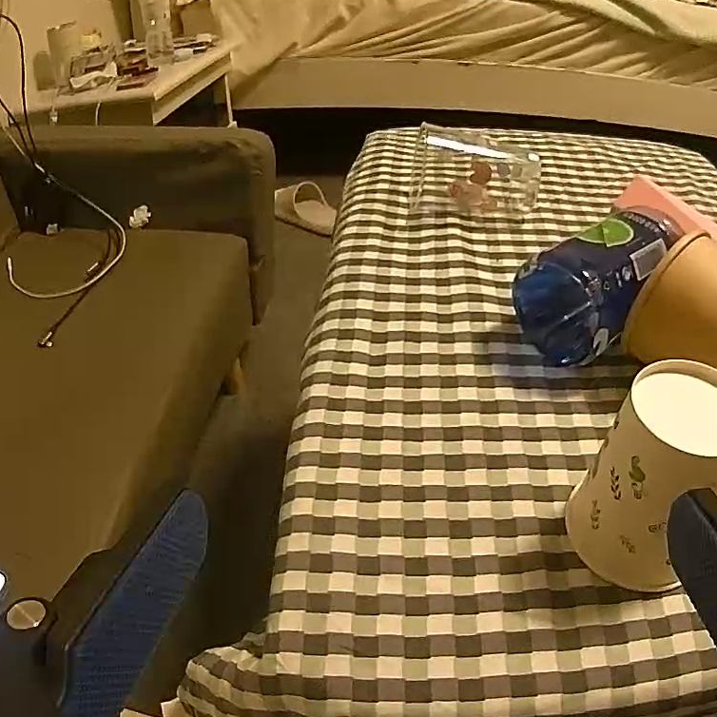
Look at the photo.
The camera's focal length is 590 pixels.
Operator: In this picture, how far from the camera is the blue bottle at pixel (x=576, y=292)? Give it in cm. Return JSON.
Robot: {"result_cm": 30.3}
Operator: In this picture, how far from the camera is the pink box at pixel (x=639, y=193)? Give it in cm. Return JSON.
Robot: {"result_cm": 39.3}
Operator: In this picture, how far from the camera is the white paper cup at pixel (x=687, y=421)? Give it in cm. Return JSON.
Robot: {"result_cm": 20.1}
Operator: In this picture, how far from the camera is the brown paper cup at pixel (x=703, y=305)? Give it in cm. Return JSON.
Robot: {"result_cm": 28.2}
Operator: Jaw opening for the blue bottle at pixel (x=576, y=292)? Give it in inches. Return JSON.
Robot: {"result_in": 2.3}
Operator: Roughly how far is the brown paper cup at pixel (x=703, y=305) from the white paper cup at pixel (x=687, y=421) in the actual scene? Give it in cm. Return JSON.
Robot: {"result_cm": 10.4}
